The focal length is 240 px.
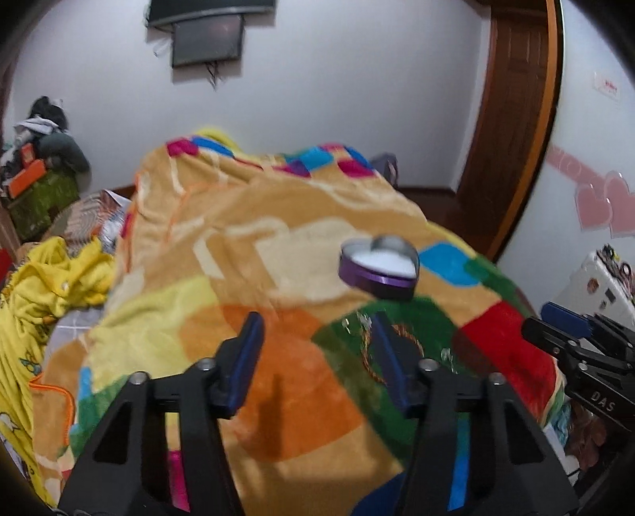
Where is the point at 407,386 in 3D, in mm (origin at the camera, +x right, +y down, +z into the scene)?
(30, 43, 69)

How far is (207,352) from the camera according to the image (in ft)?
0.526

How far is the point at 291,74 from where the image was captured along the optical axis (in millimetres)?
1143

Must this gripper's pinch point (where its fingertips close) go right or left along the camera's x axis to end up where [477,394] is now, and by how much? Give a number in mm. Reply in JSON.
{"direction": "right", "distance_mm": 55}

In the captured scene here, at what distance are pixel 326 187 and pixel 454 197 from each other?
2.124 metres

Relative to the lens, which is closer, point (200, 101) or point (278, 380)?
point (278, 380)

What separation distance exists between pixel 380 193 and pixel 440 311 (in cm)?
53.0

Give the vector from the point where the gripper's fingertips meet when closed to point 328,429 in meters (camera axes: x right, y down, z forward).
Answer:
(0.008, 0.085, 0.007)

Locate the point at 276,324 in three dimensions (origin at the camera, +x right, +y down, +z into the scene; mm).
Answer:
(-40, 66, 230)

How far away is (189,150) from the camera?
555 mm

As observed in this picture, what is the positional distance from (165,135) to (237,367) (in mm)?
1576

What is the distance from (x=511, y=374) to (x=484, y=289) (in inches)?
5.26

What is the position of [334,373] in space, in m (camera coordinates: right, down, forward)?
(0.014, 0.095, 0.181)

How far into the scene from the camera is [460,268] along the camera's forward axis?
31.8 cm

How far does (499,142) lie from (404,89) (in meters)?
0.898

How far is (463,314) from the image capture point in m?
0.241

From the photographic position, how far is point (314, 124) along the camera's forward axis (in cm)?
140.1

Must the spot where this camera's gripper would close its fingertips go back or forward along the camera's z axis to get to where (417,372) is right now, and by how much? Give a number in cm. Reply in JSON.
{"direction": "back", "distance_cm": 5.8}

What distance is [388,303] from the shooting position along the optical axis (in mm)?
263

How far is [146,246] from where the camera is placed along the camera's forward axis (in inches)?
16.56

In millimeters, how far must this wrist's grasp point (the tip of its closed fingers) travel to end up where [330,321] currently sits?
115

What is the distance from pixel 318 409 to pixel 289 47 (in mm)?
1587

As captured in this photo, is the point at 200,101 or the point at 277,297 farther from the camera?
the point at 200,101

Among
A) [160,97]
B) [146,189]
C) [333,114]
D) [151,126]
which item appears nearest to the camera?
[146,189]

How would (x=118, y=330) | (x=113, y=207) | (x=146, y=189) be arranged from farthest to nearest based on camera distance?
(x=113, y=207), (x=146, y=189), (x=118, y=330)

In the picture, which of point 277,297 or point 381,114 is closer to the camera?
point 277,297

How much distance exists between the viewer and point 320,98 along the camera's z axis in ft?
4.234
